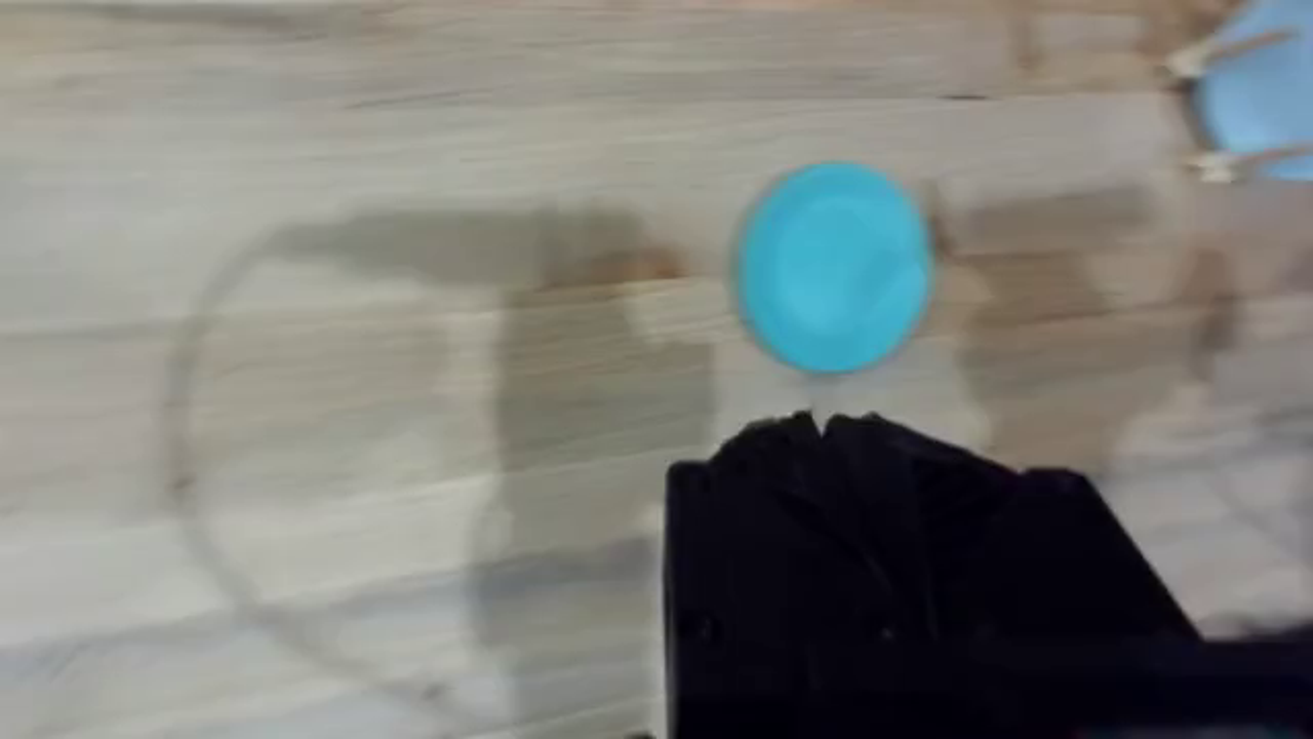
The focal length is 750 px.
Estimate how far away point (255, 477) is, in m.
0.358
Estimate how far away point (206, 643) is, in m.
0.358
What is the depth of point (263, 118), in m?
0.345
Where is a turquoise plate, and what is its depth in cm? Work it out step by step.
Location: (833, 267)
Edges: (831, 165), (831, 372)
Span in pixels = 372 - 165 = 207 px
Actual span ≈ 11.5 cm
Distance = focal length · actual span / span in pixels = 750 · 11.5 / 207 = 41.7 cm
